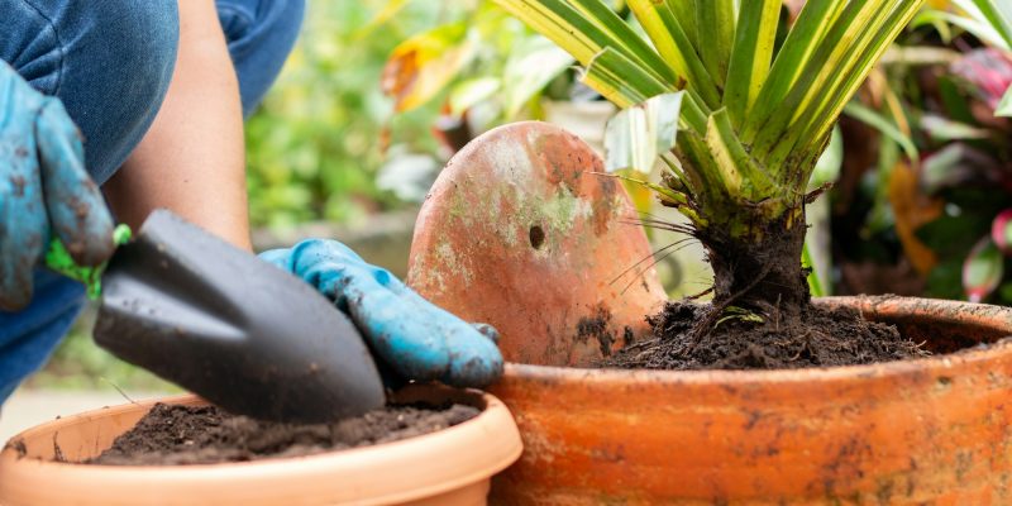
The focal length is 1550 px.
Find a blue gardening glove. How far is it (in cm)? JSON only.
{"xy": [395, 318], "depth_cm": 80.7}
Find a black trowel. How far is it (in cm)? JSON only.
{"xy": [233, 327], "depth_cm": 73.4}
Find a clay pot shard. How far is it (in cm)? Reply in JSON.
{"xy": [536, 248], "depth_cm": 97.6}
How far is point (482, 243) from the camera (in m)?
0.939
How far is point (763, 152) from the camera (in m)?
0.865
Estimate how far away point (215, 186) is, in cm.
107.1
